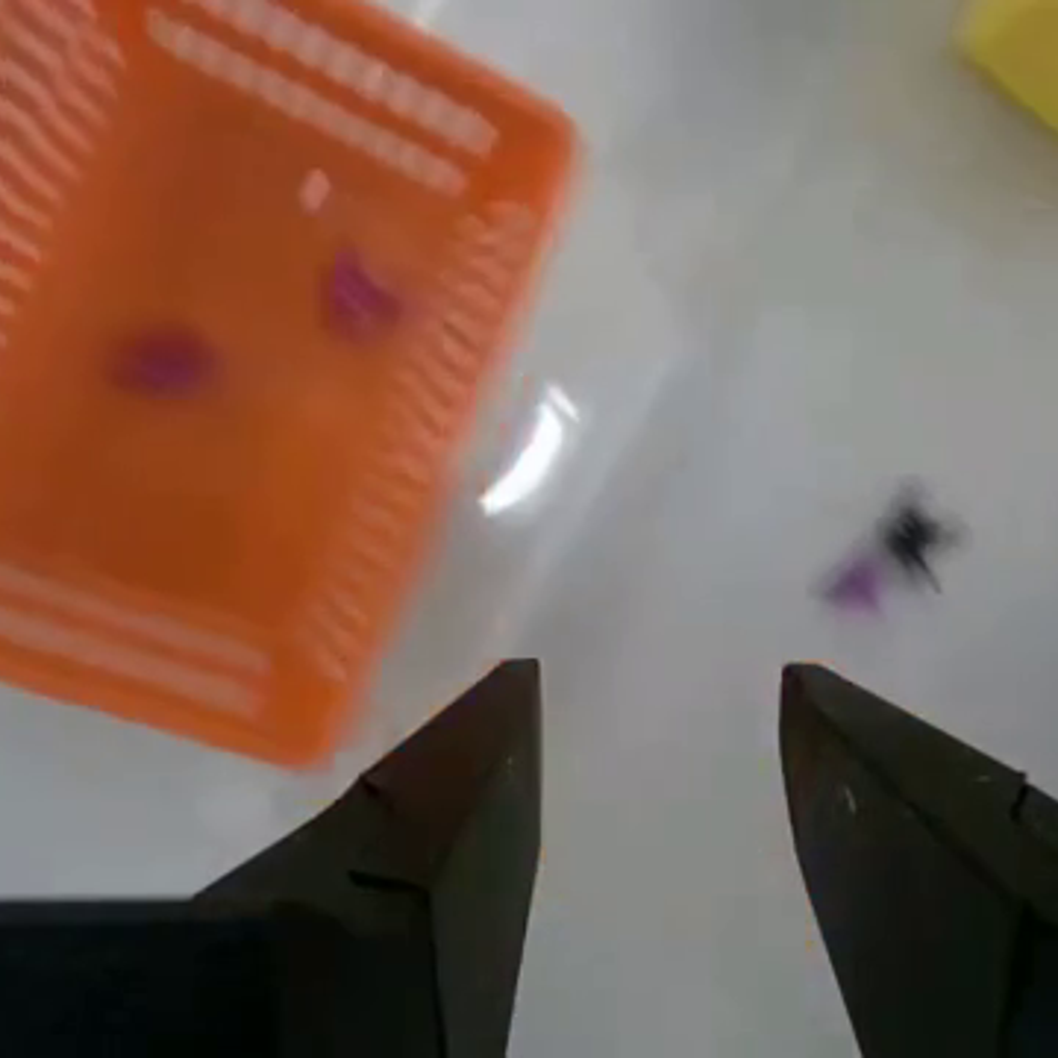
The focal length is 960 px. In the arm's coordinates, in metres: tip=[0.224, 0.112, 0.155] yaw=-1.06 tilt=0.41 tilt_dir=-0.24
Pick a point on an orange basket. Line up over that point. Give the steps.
Orange basket: at (163, 342)
Spot straight below the gripper: (451, 579)
Offset right in the image ≈ -0.072 m
Offset up in the image ≈ 0.061 m
Image right, in the arm's axes = (cos(yaw), sin(yaw)) = (cos(-1.06), sin(-1.06)) = (0.489, -0.872)
Image up, in the arm's axes = (-sin(yaw), cos(yaw)) = (0.872, 0.489)
Move = offset right × image right + offset up × image up = -0.072 × (0.489, -0.872) + 0.061 × (0.872, 0.489) = (0.018, 0.093) m
New position = tip + move = (0.224, 0.112) + (0.018, 0.093) = (0.242, 0.205) m
Length of the move = √(0.018² + 0.093²) = 0.095 m
Lined up before moving (within 0.02 m)? 0.095 ≥ 0.02, so no
